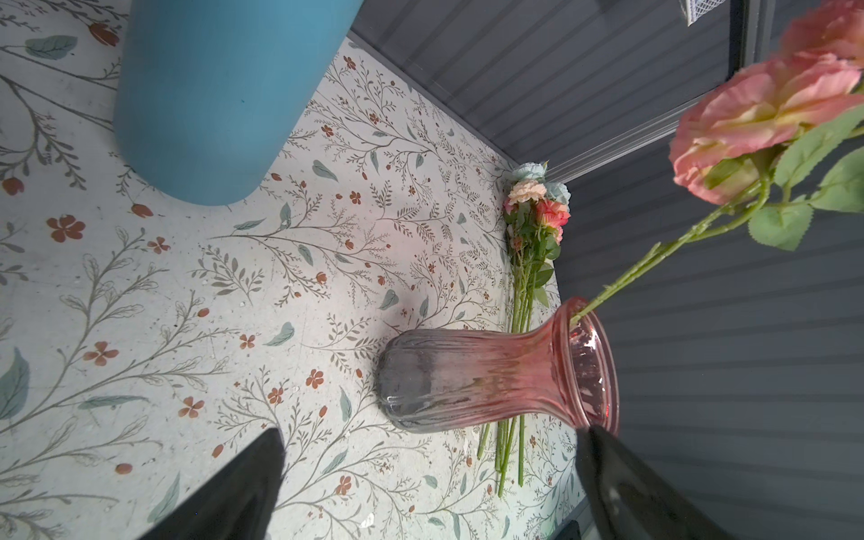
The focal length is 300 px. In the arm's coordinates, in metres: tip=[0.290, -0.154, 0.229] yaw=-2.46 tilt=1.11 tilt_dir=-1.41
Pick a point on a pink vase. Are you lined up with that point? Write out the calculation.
Pink vase: at (454, 377)
Spot straight below the gripper: (231, 429)
Error right in the picture ≈ 0.136 m
Error up in the picture ≈ 0.037 m
Picture right, in the arm's axes = (cos(yaw), sin(yaw)) = (cos(-2.46), sin(-2.46)) = (-0.777, -0.630)
Picture up, in the arm's axes = (-sin(yaw), cos(yaw)) = (0.630, -0.777)
Move = error right × picture right + error up × picture up = 0.136 × (-0.777, -0.630) + 0.037 × (0.630, -0.777) = (-0.082, -0.114) m
Goal = tip + move = (0.290, -0.154) + (-0.082, -0.114) = (0.208, -0.268) m
Length of the move = √((-0.082)² + (-0.114)²) = 0.140 m
Lined up (within 0.02 m)? 0.140 ≥ 0.02, so no
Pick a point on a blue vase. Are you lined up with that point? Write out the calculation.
Blue vase: at (226, 64)
Spot straight below the gripper: (231, 429)
Error right in the picture ≈ -0.078 m
Error up in the picture ≈ 0.152 m
Picture right, in the arm's axes = (cos(yaw), sin(yaw)) = (cos(-2.46), sin(-2.46)) = (-0.777, -0.630)
Picture up, in the arm's axes = (-sin(yaw), cos(yaw)) = (0.630, -0.777)
Move = error right × picture right + error up × picture up = -0.078 × (-0.777, -0.630) + 0.152 × (0.630, -0.777) = (0.156, -0.069) m
Goal = tip + move = (0.290, -0.154) + (0.156, -0.069) = (0.446, -0.223) m
Length of the move = √(0.156² + (-0.069)²) = 0.171 m
Lined up (within 0.02 m)? 0.171 ≥ 0.02, so no
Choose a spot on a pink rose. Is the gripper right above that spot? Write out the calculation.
Pink rose: at (781, 96)
Spot straight below the gripper: (231, 429)
Error right in the picture ≈ 0.112 m
Error up in the picture ≈ 0.136 m
Picture right, in the arm's axes = (cos(yaw), sin(yaw)) = (cos(-2.46), sin(-2.46)) = (-0.777, -0.630)
Picture up, in the arm's axes = (-sin(yaw), cos(yaw)) = (0.630, -0.777)
Move = error right × picture right + error up × picture up = 0.112 × (-0.777, -0.630) + 0.136 × (0.630, -0.777) = (-0.001, -0.176) m
Goal = tip + move = (0.290, -0.154) + (-0.001, -0.176) = (0.289, -0.330) m
Length of the move = √((-0.001)² + (-0.176)²) = 0.176 m
Lined up (within 0.02 m)? 0.176 ≥ 0.02, so no
